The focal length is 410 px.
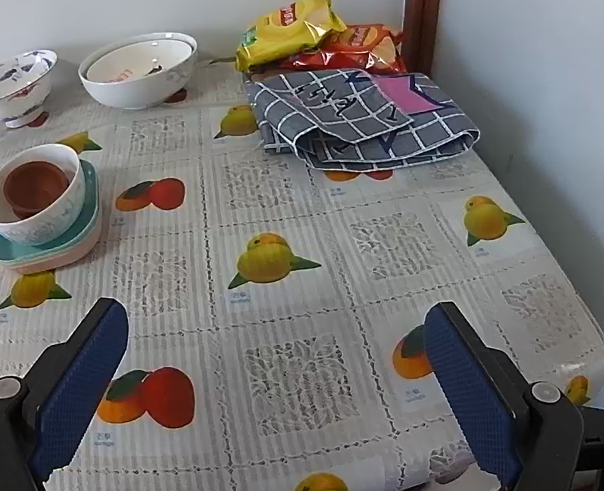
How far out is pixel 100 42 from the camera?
0.620 metres

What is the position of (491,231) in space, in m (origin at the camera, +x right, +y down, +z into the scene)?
(0.207, -0.011, 0.419)

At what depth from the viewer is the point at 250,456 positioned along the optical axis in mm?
277

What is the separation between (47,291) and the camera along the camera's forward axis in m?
0.358

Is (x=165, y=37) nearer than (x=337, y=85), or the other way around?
(x=337, y=85)

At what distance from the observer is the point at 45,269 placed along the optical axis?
363 mm

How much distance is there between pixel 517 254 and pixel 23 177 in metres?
0.531

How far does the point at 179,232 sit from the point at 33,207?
157mm

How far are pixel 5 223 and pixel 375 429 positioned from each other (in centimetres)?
39.1

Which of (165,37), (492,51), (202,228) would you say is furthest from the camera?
(165,37)

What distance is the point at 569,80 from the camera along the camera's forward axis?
436 mm

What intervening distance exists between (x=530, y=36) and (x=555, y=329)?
413 millimetres

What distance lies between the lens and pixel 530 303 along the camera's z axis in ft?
1.178

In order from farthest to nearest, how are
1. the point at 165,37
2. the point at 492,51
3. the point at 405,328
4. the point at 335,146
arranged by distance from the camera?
1. the point at 165,37
2. the point at 492,51
3. the point at 335,146
4. the point at 405,328

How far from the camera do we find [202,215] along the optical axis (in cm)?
43.2

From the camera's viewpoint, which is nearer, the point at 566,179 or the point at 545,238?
the point at 566,179

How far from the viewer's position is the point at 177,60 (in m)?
0.619

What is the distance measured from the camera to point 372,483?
270mm

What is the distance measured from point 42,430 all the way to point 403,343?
31.1 cm

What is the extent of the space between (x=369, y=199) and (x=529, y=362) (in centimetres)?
24.2

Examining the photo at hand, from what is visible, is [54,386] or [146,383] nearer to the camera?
[54,386]

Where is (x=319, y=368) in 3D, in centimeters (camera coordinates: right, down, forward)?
(1.4, 10.0, 32.5)

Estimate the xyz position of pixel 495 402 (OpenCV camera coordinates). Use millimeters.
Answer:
(42, 35, 78)
